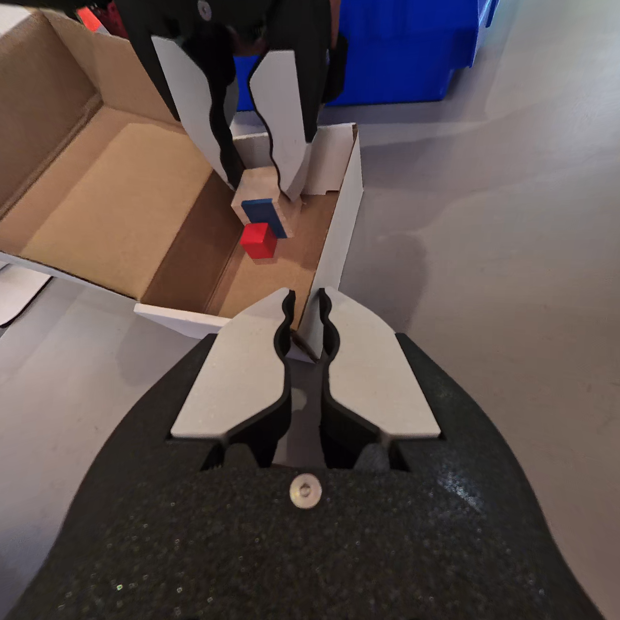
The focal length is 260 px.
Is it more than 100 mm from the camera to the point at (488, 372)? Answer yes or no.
Yes.

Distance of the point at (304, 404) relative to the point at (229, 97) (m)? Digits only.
0.201

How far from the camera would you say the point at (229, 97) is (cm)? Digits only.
16.8

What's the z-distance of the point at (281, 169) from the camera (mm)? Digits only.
168

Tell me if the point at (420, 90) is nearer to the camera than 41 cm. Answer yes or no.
Yes.

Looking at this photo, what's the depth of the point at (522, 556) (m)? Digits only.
0.044

